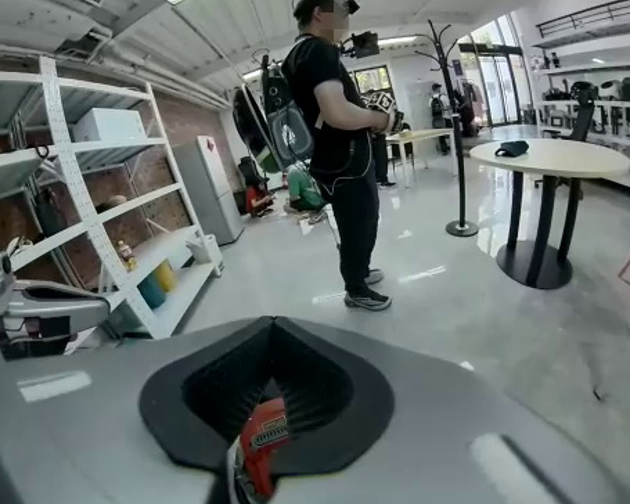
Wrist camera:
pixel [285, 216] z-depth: 3.094 metres.
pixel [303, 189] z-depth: 2.366 metres.
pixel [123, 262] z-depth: 0.983 metres.
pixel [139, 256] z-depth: 1.235 metres.
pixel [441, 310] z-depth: 1.102 metres.
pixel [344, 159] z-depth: 0.759 metres.
